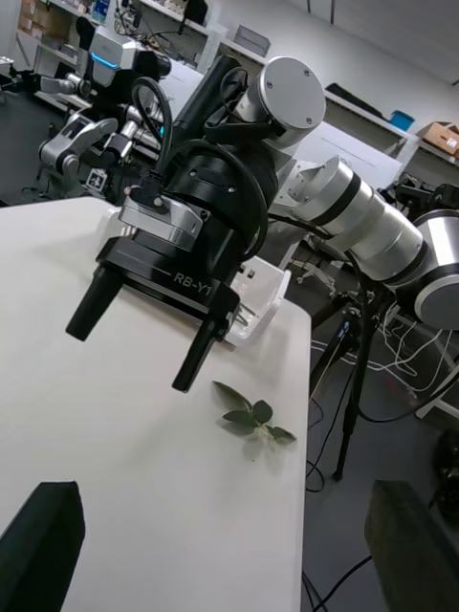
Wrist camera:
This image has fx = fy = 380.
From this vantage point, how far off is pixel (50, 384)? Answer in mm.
450 millimetres
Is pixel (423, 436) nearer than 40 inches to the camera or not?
nope
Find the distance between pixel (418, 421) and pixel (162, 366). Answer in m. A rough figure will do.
2.60 metres
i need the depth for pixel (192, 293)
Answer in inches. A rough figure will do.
10 inches
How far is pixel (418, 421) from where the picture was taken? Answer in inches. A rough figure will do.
103 inches
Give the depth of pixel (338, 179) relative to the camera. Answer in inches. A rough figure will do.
14 inches
